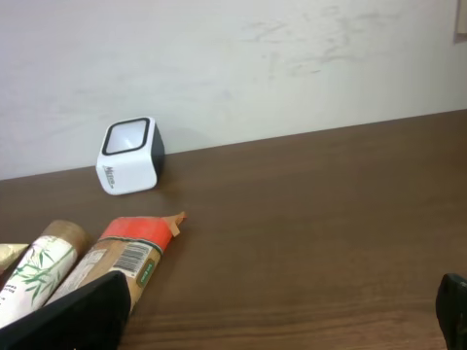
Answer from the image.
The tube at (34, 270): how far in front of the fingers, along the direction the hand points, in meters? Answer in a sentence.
The gripper's remaining advance to be level with the tube at (34, 270) is 0.180 m.

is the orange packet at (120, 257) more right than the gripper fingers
no

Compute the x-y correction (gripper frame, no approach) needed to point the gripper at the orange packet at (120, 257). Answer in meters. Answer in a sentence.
To line the gripper up with the orange packet at (120, 257) in its own frame, it should move 0.170 m to the left and 0.145 m down.

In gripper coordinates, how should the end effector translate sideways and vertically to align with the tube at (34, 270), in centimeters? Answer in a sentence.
The in-plane displacement from the gripper axis to the tube at (34, 270) amounts to 25.8 cm to the left and 15.6 cm down.

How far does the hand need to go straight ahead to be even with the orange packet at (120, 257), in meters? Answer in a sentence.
For the fingertips to be even with the orange packet at (120, 257), the arm must advance 0.190 m.

